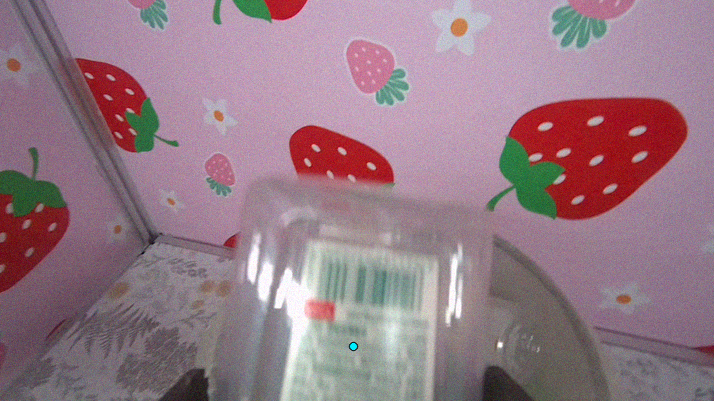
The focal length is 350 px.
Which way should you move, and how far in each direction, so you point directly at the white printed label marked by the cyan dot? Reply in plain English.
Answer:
Translate 0.1 inches right and 0.8 inches up.
